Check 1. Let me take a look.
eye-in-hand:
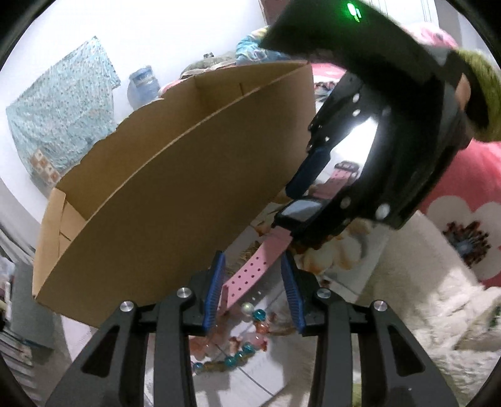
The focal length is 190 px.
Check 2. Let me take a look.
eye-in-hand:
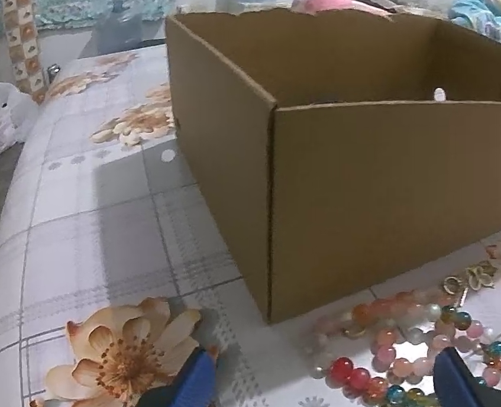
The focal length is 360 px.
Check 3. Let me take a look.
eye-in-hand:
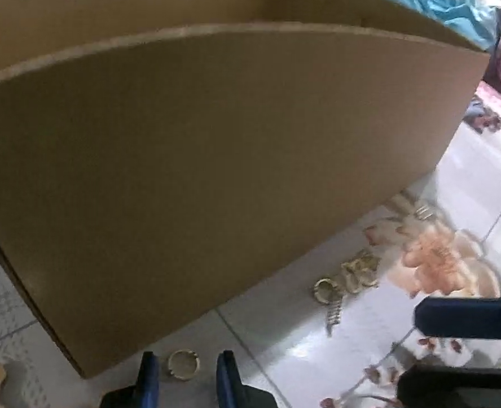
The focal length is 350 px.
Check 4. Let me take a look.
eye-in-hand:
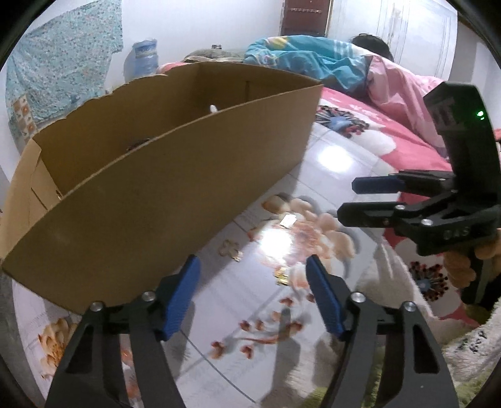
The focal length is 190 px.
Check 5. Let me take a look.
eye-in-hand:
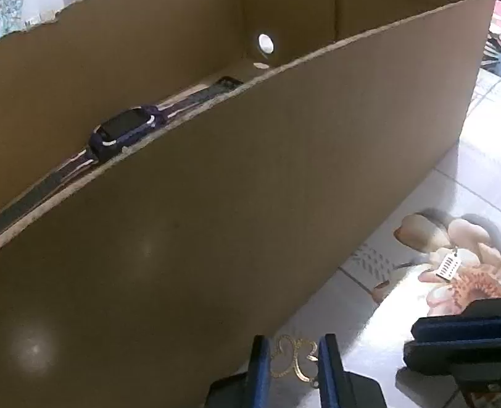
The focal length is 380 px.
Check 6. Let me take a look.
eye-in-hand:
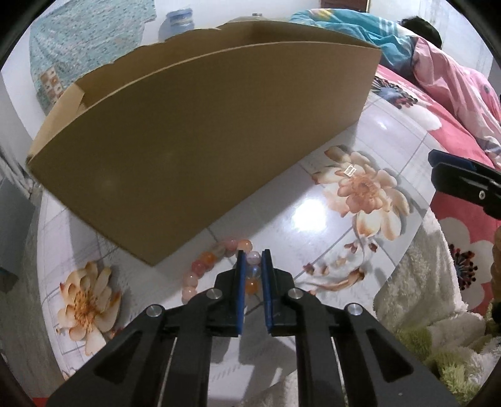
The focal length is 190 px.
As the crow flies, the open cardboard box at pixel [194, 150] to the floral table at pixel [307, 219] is 10.0cm.
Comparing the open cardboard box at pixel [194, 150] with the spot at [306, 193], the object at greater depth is the spot at [306, 193].
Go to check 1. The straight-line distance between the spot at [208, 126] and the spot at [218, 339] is 15.2cm.
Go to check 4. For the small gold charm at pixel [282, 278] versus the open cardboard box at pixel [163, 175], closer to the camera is the open cardboard box.
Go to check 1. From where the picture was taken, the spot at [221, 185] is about 13.7cm away.
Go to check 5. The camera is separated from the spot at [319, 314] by 15.8cm.
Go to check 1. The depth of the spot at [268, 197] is 19.2cm.
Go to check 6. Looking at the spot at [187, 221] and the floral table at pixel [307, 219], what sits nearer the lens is the spot at [187, 221].
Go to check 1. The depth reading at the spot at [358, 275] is 13.0cm.
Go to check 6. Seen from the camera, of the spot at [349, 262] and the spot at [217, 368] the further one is the spot at [349, 262].
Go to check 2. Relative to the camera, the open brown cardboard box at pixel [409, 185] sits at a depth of 14.6cm.
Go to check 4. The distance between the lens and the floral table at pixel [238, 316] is 13.1cm.
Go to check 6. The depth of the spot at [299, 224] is 14.3cm.
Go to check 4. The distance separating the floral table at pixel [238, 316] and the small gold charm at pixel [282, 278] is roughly 4.9cm.
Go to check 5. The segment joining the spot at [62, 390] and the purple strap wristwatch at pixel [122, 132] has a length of 20.7cm.
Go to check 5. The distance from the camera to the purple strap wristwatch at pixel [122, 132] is 25.1cm.
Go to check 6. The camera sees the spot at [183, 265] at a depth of 12.9cm.
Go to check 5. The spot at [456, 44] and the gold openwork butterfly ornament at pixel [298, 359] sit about 15.4cm from each other.
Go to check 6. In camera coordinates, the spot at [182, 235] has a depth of 12.4cm.
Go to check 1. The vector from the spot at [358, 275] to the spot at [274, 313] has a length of 7.3cm.
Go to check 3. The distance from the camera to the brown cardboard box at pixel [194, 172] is 7.9cm.
